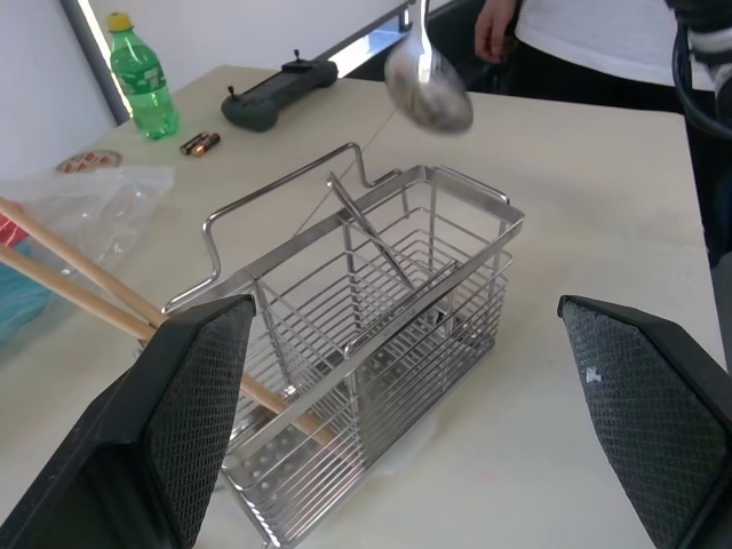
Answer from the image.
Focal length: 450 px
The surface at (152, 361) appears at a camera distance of 68 millimeters.
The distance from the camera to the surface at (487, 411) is 314 millimeters.
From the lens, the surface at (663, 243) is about 425 millimeters away.
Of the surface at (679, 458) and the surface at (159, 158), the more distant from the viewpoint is the surface at (159, 158).
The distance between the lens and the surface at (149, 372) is 66 millimeters.
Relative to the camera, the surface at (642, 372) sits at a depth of 73 millimeters.
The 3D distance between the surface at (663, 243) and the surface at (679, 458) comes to 438 millimeters.
